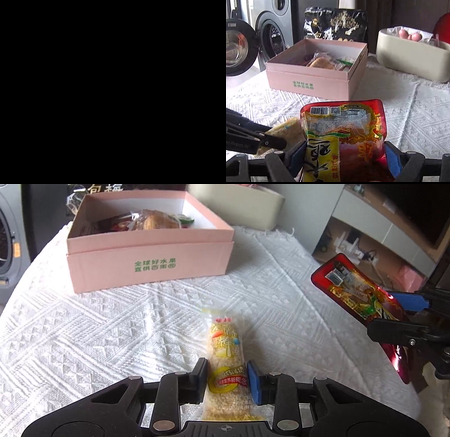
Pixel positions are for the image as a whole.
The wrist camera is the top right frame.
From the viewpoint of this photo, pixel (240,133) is 16.4 centimeters away.
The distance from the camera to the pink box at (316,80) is 34.4 centimeters.
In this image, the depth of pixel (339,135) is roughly 11.4 centimeters.
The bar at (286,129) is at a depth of 25.4 centimeters.
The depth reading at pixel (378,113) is 12.2 centimeters.
